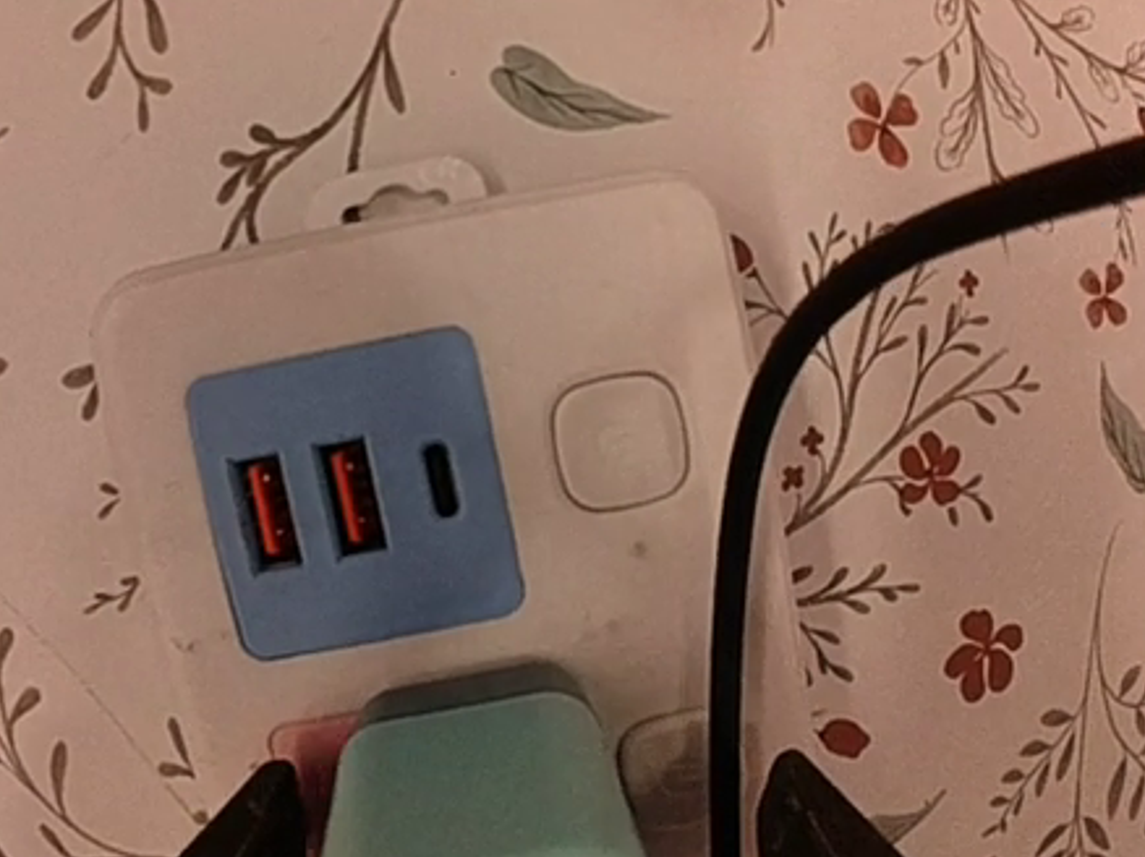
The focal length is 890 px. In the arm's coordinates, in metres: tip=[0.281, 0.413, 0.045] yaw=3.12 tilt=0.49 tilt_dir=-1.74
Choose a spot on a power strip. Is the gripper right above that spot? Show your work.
Power strip: pixel (424, 445)
Spot straight below the gripper: (509, 701)
Offset right in the picture ≈ -0.011 m
Offset up in the picture ≈ 0.042 m
Picture right, in the arm's axes = (cos(yaw), sin(yaw)) = (cos(3.12), sin(3.12)) = (-1.000, 0.022)
Picture up, in the arm's axes = (-sin(yaw), cos(yaw)) = (-0.022, -1.000)
Move = offset right * picture right + offset up * picture up = -0.011 * (-1.000, 0.022) + 0.042 * (-0.022, -1.000) = (0.010, -0.042) m
Target = tip + move = (0.281, 0.413) + (0.010, -0.042) = (0.291, 0.371) m
Distance to move = sqrt(0.010^2 + (-0.042)^2) = 0.043 m
Lined up (within 0.02 m)? 0.043 >= 0.02, so no
